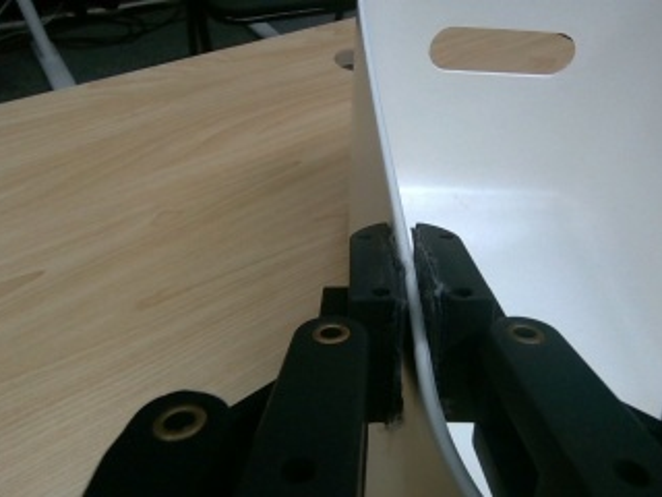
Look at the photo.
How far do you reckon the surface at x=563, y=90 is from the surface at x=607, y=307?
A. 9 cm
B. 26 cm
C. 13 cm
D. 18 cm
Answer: C
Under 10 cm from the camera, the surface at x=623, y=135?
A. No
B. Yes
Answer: A
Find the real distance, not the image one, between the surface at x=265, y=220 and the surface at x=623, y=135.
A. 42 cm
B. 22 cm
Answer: B
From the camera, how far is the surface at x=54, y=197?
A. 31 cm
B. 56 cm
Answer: A
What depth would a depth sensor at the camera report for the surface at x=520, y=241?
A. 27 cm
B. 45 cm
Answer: A
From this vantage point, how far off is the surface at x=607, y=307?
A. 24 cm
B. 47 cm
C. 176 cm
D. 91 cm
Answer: A
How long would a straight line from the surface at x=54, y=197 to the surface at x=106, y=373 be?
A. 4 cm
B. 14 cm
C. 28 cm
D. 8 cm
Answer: B
